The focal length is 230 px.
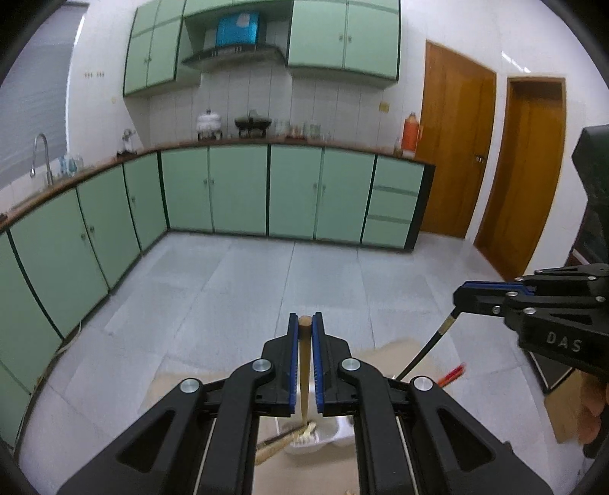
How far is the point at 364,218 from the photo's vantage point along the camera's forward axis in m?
1.690

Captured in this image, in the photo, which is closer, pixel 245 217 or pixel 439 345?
pixel 439 345

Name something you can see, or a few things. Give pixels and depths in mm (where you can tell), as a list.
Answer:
- red utensil [452, 373]
- white container [327, 438]: 204 mm
- tiled floor [267, 286]: 1389 mm
- tan wooden chopstick [305, 377]

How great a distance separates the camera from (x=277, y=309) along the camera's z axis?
123.4 centimetres

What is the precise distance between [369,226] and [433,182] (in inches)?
38.08

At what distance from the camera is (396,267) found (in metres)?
1.651

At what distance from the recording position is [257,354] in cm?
97.7

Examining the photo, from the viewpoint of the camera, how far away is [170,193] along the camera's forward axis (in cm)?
166.7

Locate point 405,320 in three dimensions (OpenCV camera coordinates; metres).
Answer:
(0.576, 0.349, 1.201)

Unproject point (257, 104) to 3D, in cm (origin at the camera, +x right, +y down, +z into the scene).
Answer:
(-41.3, -136.7, 171.6)

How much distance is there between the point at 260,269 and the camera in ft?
5.003

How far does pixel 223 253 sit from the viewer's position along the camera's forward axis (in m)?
1.648

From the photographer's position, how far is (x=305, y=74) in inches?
55.21

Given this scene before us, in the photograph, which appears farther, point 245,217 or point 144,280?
point 245,217

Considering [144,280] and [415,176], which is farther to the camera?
[415,176]

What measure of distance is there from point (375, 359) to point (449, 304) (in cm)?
121.2

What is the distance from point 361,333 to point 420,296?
549 millimetres

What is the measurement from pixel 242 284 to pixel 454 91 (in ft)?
8.178
